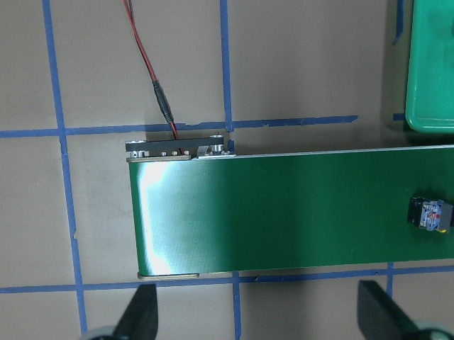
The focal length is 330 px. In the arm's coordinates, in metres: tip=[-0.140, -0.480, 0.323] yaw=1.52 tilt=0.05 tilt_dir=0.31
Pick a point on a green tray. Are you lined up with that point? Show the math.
Green tray: at (429, 109)
Spot straight below the gripper: (235, 186)
Offset right in the picture ≈ 0.282 m
Offset up in the picture ≈ 0.096 m
Picture right, in the arm's axes = (cos(yaw), sin(yaw)) = (cos(1.52), sin(1.52)) = (0.051, 0.999)
Picture up, in the arm's axes = (-sin(yaw), cos(yaw)) = (-0.999, 0.051)
Move = offset right × picture right + offset up × picture up = 0.282 × (0.051, 0.999) + 0.096 × (-0.999, 0.051) = (-0.082, 0.287) m
New position = tip + move = (-0.140, -0.480) + (-0.082, 0.287) = (-0.222, -0.193) m
Length of the move = √((-0.082)² + 0.287²) = 0.298 m
Lined up (within 0.02 m)? 0.298 ≥ 0.02, so no
